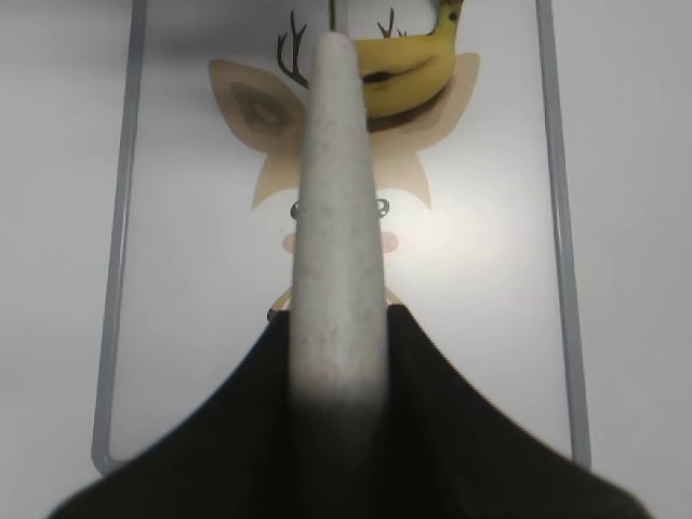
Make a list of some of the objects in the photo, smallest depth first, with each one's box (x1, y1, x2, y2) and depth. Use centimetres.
yellow banana: [355, 0, 464, 119]; 24.1 cm
white deer placemat: [94, 0, 570, 463]; 25.7 cm

